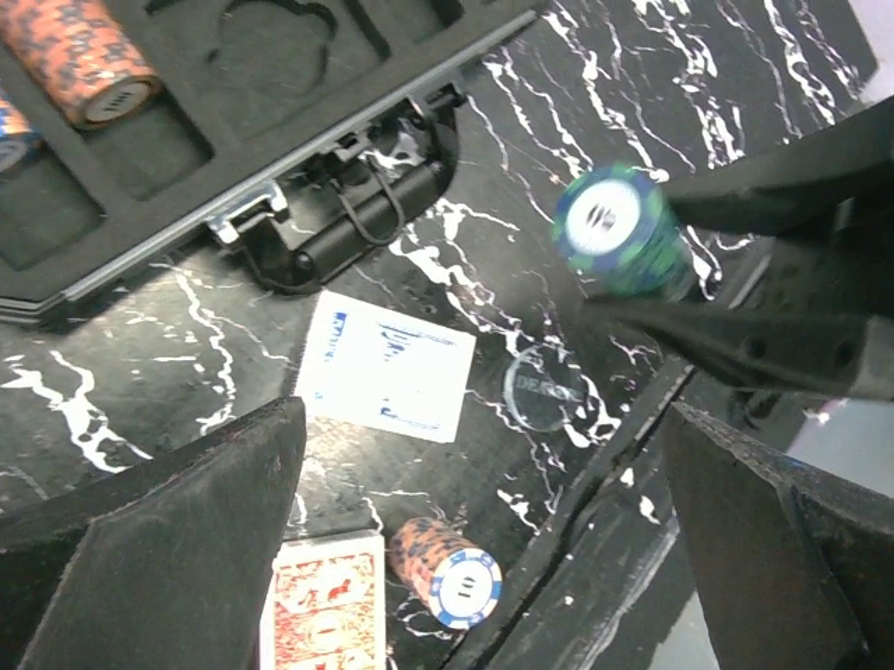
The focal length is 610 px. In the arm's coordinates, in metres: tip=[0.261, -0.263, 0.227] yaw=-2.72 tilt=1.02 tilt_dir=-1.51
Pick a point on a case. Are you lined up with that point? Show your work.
Case: at (298, 77)
Spot straight below the gripper: (295, 389)
Error right in the picture ≈ -0.010 m
Error up in the picture ≈ 0.158 m
Picture right, in the arm's axes = (cos(yaw), sin(yaw)) = (cos(-2.72), sin(-2.72)) = (-0.912, -0.409)
Picture up, in the arm's axes = (-sin(yaw), cos(yaw)) = (0.409, -0.912)
Move = error right × picture right + error up × picture up = -0.010 × (-0.912, -0.409) + 0.158 × (0.409, -0.912) = (0.074, -0.140) m
Goal = tip + move = (0.261, -0.263) + (0.074, -0.140) = (0.335, -0.403) m
Length of the move = √(0.074² + (-0.140)²) = 0.158 m
Lined up (within 0.02 m)? 0.158 ≥ 0.02, so no
